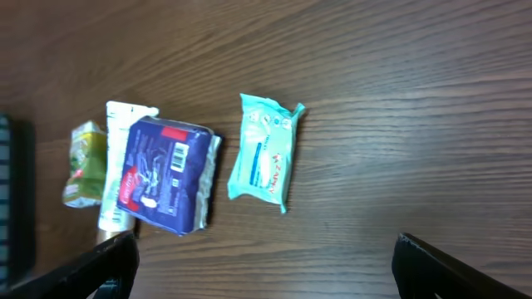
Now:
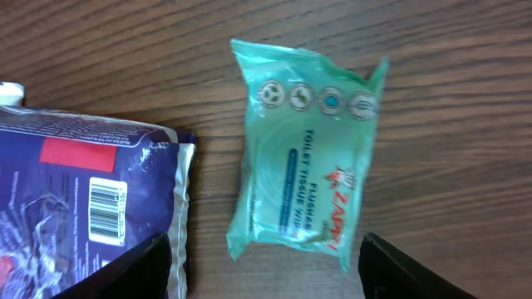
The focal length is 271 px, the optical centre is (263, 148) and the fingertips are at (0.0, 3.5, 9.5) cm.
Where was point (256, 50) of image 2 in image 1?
[250, 98]
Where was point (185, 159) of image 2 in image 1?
[214, 143]
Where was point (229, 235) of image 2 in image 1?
[228, 183]
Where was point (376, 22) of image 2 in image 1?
[301, 90]
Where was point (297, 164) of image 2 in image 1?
[260, 149]
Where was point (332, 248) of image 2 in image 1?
[271, 192]
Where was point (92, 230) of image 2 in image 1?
[172, 164]
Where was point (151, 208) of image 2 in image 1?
[196, 159]
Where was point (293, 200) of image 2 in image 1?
[256, 167]
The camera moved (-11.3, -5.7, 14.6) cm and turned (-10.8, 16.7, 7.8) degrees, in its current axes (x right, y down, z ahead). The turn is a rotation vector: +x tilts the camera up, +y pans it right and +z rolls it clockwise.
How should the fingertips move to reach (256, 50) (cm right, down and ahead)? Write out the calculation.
In image 1: (250, 98)
Lens distortion: small
With the camera's turn undone = (250, 98) rotated by (10.8, -16.7, -7.8) degrees = (153, 46)
Shift in x = 153 − 256 = -103 px
Pixels from centre = 153 − 263 = -110 px
Depth = (focal length × move right − pixels from centre × move ahead) ÷ shift = (271 × (-11.3) − (-110) × 14.6) ÷ (-103) = (-3062.3 − (-1606)) ÷ (-103) = -1456.3 ÷ (-103) = 14.1 cm
Right of the camera = (x − centre x) × depth ÷ focal length = (256 − 263) × 14.1 ÷ 271 = -0.4 cm
Down from the camera = (y − centre y) × depth ÷ focal length = (50 − 148) × 14.1 ÷ 271 = -5.1 cm
From the fingertips = (right, down, depth) − fingertips = (-0.4, -5.1, 14.1) − (0.0, 3.5, 9.5) = (-0.4, -8.6, 4.6) cm
Between the fingers? no
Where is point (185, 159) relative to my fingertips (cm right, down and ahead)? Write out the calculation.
In image 1: (214, 143)
Lens distortion: small
With the camera's turn undone = (214, 143) rotated by (10.8, -16.7, -7.8) degrees = (119, 101)
Shift in x = 119 − 185 = -66 px
Pixels from centre = 119 − 263 = -144 px
Depth = (focal length × move right − pixels from centre × move ahead) ÷ shift = (271 × (-11.3) − (-144) × 14.6) ÷ (-66) = (-3062.3 − (-2102.4)) ÷ (-66) = -959.9 ÷ (-66) = 14.5 cm
Right of the camera = (x − centre x) × depth ÷ focal length = (185 − 263) × 14.5 ÷ 271 = -4.2 cm
Down from the camera = (y − centre y) × depth ÷ focal length = (159 − 148) × 14.5 ÷ 271 = 0.6 cm
From the fingertips = (right, down, depth) − fingertips = (-4.2, 0.6, 14.5) − (0.0, 3.5, 9.5) = (-4.2, -2.9, 5.0) cm
Between the fingers? no
